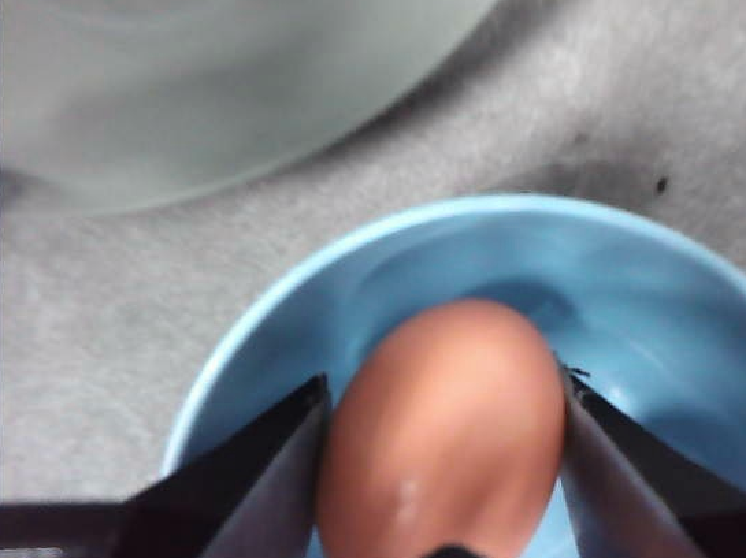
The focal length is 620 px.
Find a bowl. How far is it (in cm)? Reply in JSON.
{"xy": [680, 339], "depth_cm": 12.5}
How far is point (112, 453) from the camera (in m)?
0.160
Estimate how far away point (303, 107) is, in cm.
15.3
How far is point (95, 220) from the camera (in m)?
0.164
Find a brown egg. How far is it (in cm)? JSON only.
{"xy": [446, 442], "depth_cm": 9.9}
